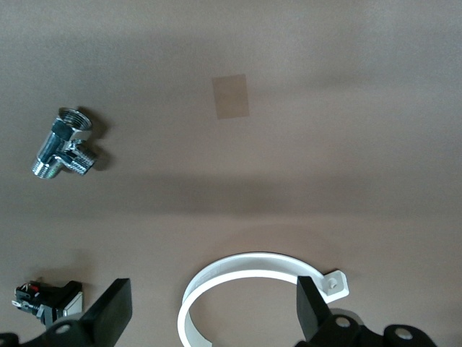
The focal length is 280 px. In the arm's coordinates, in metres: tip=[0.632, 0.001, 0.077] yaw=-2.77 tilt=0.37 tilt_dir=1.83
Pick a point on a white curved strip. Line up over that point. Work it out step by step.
White curved strip: at (255, 264)
Where the gripper would land: (225, 206)
Gap right in the picture ~ 0.027 m
Gap up in the picture ~ -0.052 m
Picture right, in the arm's axes = (cos(yaw), sin(yaw)) = (cos(-2.77), sin(-2.77)) = (-0.932, -0.363)
Picture up, in the arm's axes = (-sin(yaw), cos(yaw)) = (0.363, -0.932)
Move = gap right * picture right + gap up * picture up = 0.027 * (-0.932, -0.363) + (-0.052) * (0.363, -0.932) = (-0.044, 0.039) m
Goal = tip + move = (0.632, 0.001) + (-0.044, 0.039) = (0.588, 0.040) m
Distance to move = sqrt((-0.044)**2 + 0.039**2) = 0.059 m
Lined up to begin with (within 0.02 m)? 0.059 >= 0.02, so no
